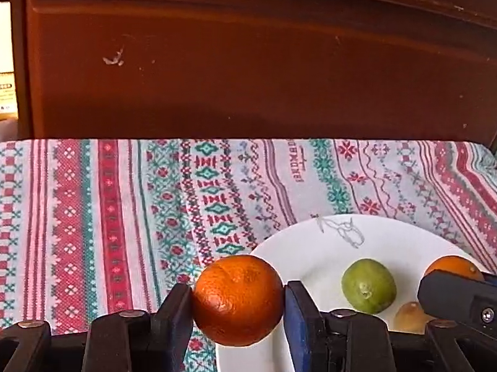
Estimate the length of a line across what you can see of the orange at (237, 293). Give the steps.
Actual span: about 2.8 cm
Edge pixels: (237, 255), (237, 346)
Apparent span = 346 - 255 = 91 px
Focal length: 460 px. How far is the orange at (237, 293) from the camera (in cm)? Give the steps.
Distance from the camera = focal length * actual span / apparent span = 460 * 2.8 / 91 = 14.2 cm
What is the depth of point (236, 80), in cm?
32.9
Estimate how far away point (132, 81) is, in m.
0.314
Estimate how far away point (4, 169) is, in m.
0.280
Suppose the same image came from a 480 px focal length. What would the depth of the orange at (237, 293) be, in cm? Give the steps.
Distance from the camera = focal length * actual span / apparent span = 480 * 2.8 / 91 = 14.8 cm
